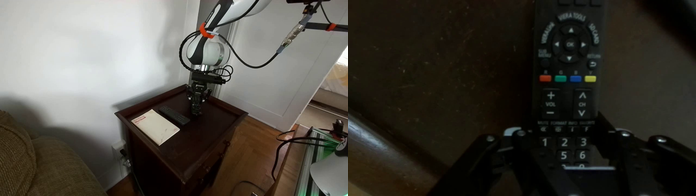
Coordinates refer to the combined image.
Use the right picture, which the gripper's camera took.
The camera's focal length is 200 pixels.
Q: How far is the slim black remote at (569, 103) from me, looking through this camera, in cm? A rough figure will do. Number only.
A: 14
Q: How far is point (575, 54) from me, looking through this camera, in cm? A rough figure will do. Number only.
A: 14
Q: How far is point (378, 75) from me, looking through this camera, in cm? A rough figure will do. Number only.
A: 17
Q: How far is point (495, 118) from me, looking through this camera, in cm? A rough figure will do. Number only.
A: 18
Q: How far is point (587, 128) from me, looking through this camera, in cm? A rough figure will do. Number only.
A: 15
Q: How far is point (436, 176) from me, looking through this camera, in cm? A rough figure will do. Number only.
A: 18
